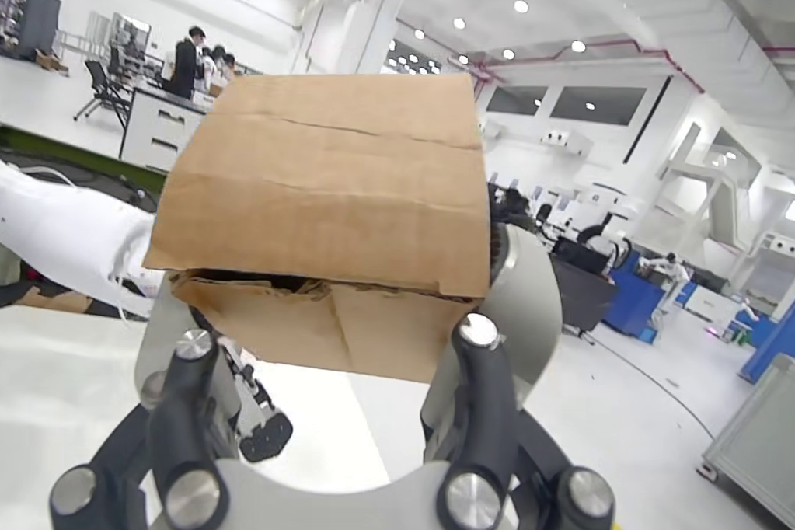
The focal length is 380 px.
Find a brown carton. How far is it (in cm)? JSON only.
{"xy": [322, 218], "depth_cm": 8.2}
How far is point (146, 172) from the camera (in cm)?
91.8
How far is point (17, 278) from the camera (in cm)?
82.9
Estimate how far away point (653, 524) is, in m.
1.398
